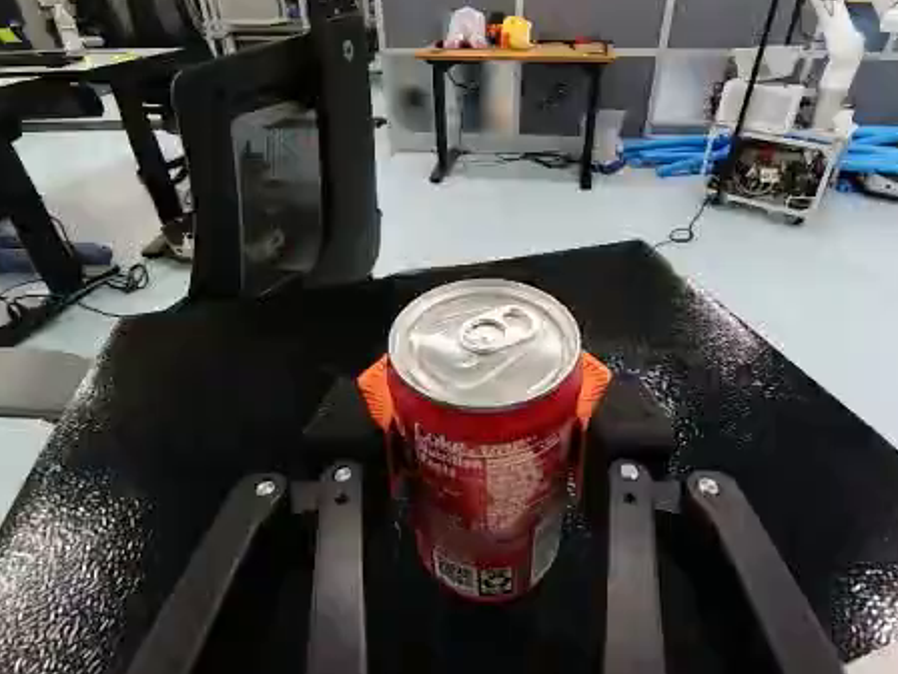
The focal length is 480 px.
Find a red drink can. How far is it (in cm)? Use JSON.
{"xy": [484, 352], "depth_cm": 12.9}
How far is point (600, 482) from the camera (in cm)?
13.1
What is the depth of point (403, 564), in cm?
21.6
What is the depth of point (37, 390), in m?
0.535
